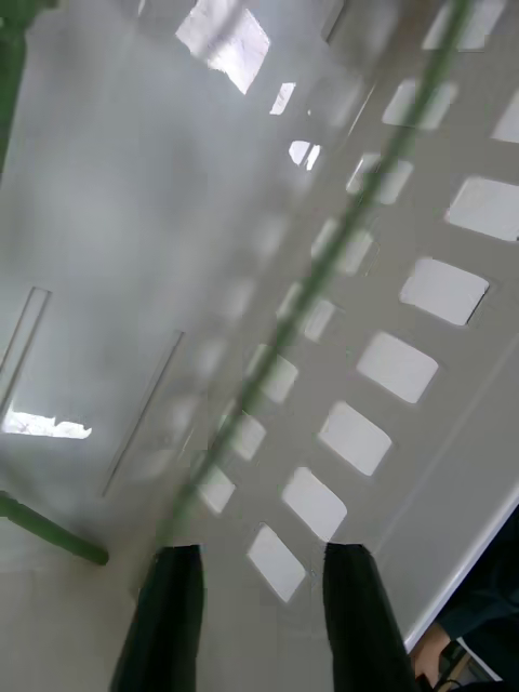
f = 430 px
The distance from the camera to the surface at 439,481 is 4 inches.
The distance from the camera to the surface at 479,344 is 4 inches.
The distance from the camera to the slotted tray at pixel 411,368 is 5 inches.
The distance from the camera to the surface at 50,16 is 4 inches.
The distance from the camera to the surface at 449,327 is 5 inches.
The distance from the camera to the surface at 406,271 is 5 inches.
